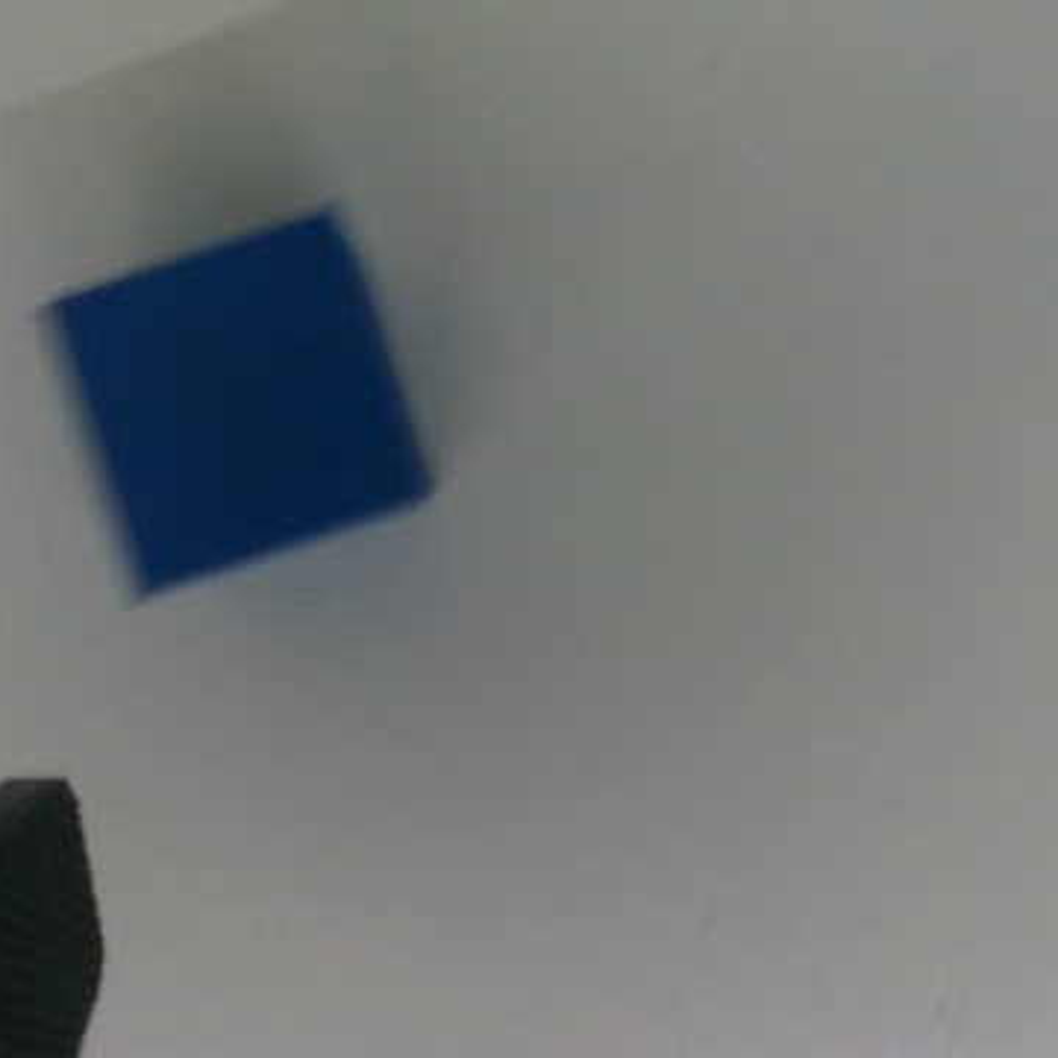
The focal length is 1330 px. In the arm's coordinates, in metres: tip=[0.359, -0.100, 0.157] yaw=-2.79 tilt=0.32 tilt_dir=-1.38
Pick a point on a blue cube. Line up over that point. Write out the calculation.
Blue cube: at (230, 357)
Spot straight below the gripper: (542, 626)
Gap right in the image ≈ -0.050 m
Gap up in the image ≈ 0.053 m
Image right, in the arm's axes = (cos(yaw), sin(yaw)) = (cos(-2.79), sin(-2.79)) = (-0.939, -0.344)
Image up, in the arm's axes = (-sin(yaw), cos(yaw)) = (0.344, -0.939)
Move = gap right × image right + gap up × image up = -0.050 × (-0.939, -0.344) + 0.053 × (0.344, -0.939) = (0.065, -0.033) m
New position = tip + move = (0.359, -0.100) + (0.065, -0.033) = (0.424, -0.133) m
Distance to move = √(0.065² + (-0.033)²) = 0.073 m
Lined up already (within 0.02 m)? 0.073 ≥ 0.02, so no
